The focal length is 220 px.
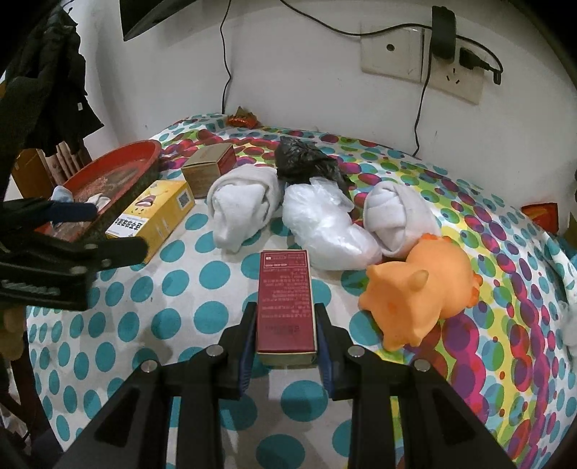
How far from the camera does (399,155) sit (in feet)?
0.874

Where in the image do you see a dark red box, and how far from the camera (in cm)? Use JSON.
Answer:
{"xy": [286, 307], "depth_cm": 10.6}

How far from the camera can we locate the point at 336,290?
0.144 meters

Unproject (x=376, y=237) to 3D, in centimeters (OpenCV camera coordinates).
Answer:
(6.8, -0.9, 15.3)

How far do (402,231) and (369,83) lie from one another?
245 mm

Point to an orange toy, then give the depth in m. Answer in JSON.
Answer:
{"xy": [422, 289], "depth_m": 0.085}

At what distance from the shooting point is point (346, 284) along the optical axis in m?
0.147

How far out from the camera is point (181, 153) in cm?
32.0

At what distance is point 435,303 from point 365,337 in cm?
4.9

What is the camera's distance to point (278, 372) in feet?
0.365

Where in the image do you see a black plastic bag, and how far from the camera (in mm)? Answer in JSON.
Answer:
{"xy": [307, 161], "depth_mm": 171}

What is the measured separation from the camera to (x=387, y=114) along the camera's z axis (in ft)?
0.820

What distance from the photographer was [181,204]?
7.84 inches

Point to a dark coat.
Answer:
(47, 90)

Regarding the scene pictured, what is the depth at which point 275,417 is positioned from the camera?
0.307 ft

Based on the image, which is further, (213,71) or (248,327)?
(213,71)

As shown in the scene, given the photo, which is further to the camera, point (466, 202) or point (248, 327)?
point (466, 202)

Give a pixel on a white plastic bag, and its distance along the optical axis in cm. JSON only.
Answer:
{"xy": [325, 227], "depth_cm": 13.6}

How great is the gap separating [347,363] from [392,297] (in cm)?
4.5

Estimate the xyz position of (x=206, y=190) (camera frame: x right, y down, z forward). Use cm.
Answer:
(-8.1, -6.1, 21.6)

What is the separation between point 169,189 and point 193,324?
13.2cm
